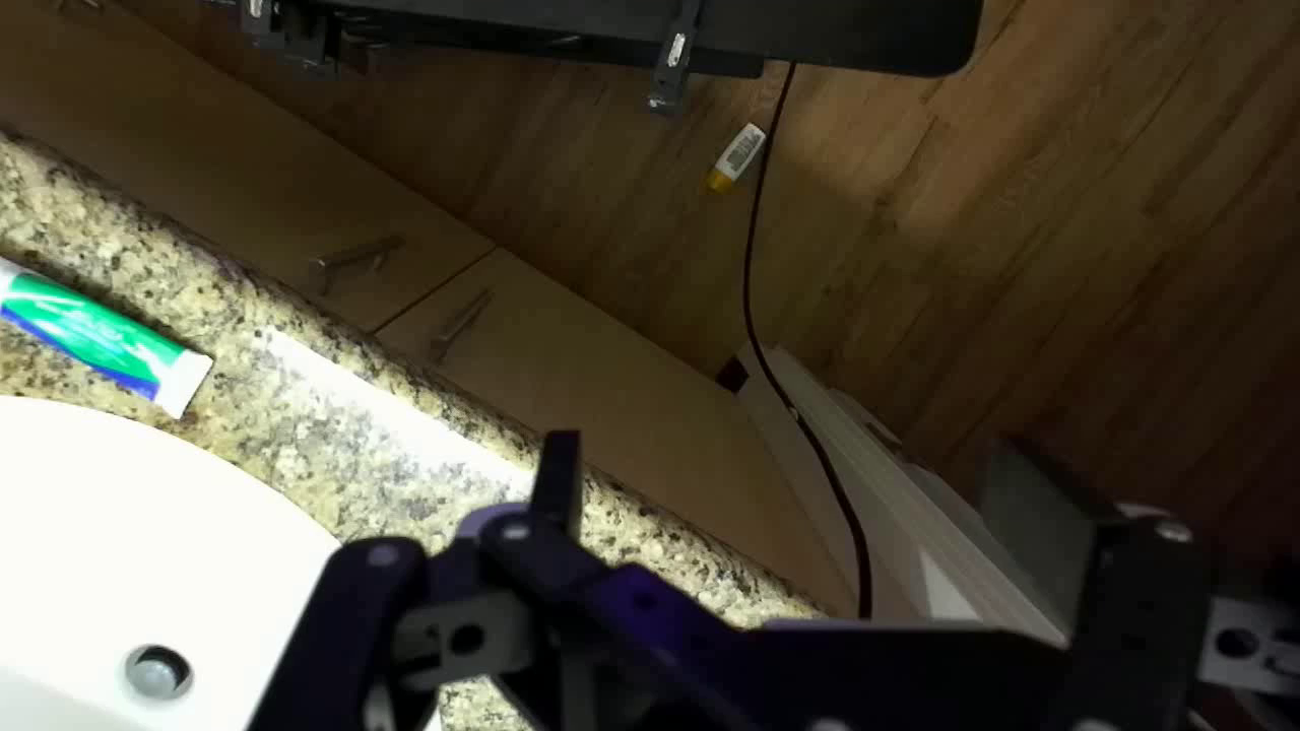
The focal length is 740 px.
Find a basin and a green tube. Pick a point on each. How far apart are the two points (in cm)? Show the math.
Basin: pixel (131, 517), depth ≈ 42.0 cm
Green tube: pixel (91, 336), depth ≈ 37.2 cm
Offset in the image plane ≈ 10.1 cm
Depth offset = 42.0 - 37.2 = 4.8 cm
Total distance = √(offset in the image plane² + depth offset²) = √(10.1² + 4.8²) = 11.2 cm
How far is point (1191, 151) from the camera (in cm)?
123.8
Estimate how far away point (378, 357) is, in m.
0.403
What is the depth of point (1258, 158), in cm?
124.5
